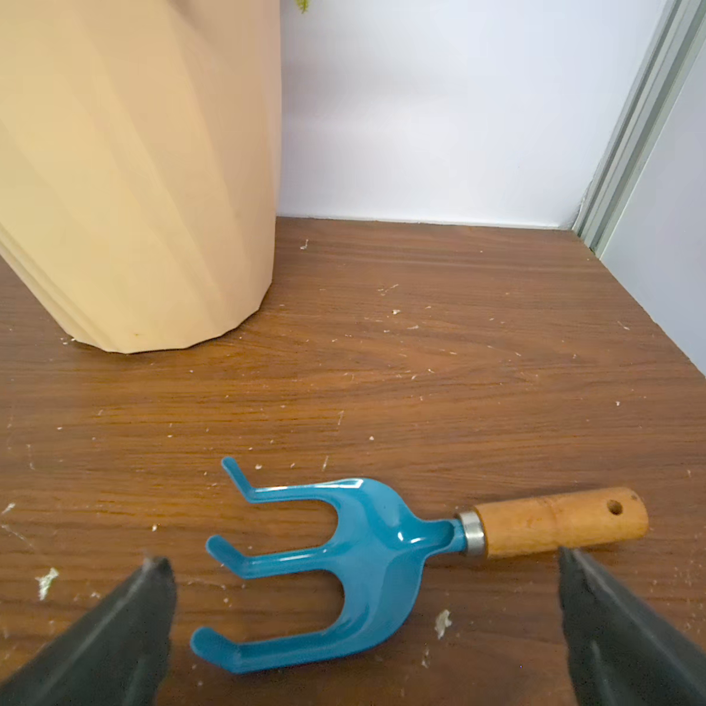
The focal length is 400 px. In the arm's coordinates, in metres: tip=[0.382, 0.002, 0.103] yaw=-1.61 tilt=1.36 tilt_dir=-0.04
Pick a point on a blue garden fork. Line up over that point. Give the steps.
Blue garden fork: pixel (380, 545)
Going straight down, the gripper lands at: (352, 693)
Gap right in the image ≈ 0.012 m
Gap up in the image ≈ 0.048 m
Image right, in the arm's axes = (cos(yaw), sin(yaw)) = (cos(-1.61), sin(-1.61)) = (-0.039, -0.999)
Image up, in the arm's axes = (-sin(yaw), cos(yaw)) = (0.999, -0.039)
Move = gap right × image right + gap up × image up = 0.012 × (-0.039, -0.999) + 0.048 × (0.999, -0.039) = (0.047, -0.014) m
New position = tip + move = (0.382, 0.002) + (0.047, -0.014) = (0.429, -0.012) m
Length of the move = √(0.047² + (-0.014)²) = 0.049 m
Lined up already (within 0.02 m)? 0.049 ≥ 0.02, so no
